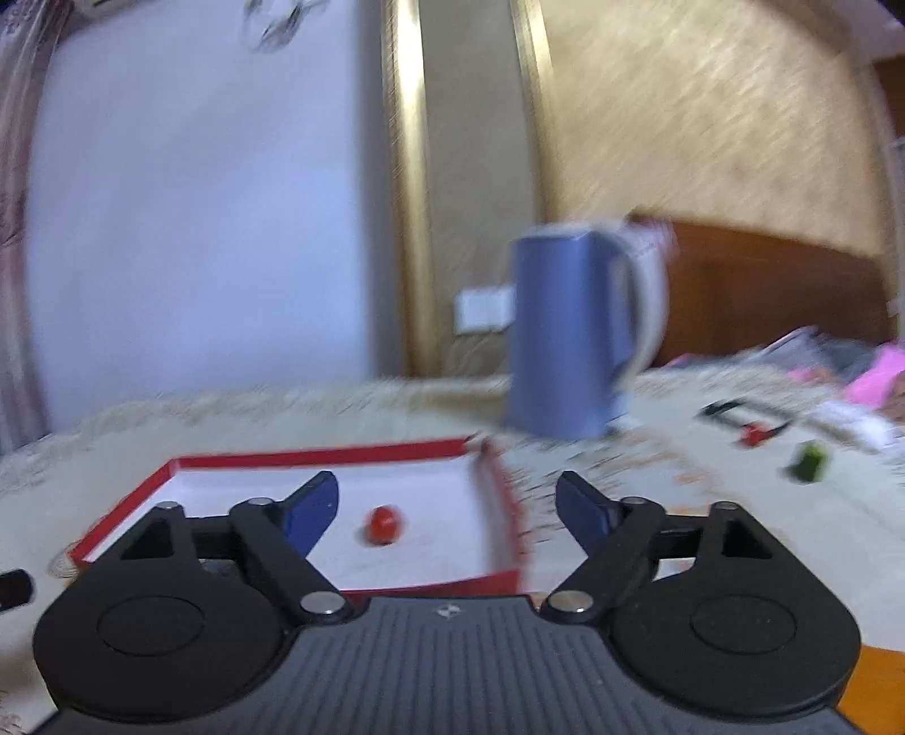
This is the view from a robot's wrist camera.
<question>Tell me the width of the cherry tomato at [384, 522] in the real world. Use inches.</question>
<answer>1.0 inches.</answer>
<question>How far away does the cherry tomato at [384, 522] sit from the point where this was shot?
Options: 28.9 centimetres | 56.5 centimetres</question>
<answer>28.9 centimetres</answer>
